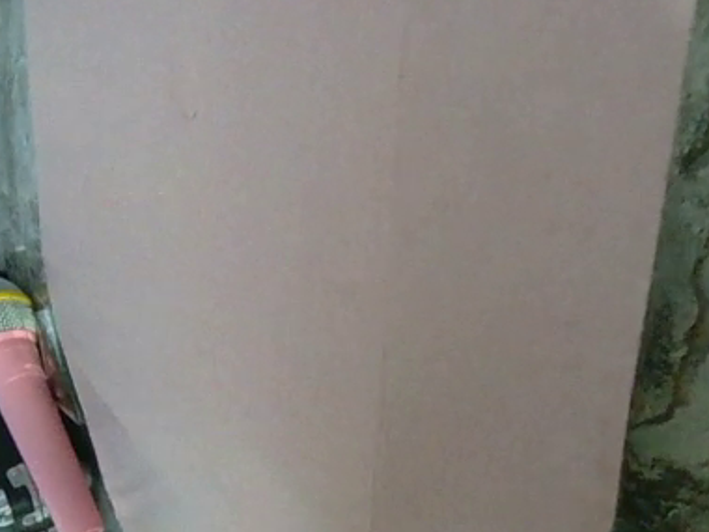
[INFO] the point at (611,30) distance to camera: 8.6 cm
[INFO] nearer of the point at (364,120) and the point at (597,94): The point at (597,94)
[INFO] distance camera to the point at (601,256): 9.6 cm
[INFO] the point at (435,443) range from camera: 12.5 cm
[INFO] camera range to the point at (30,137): 35.2 cm
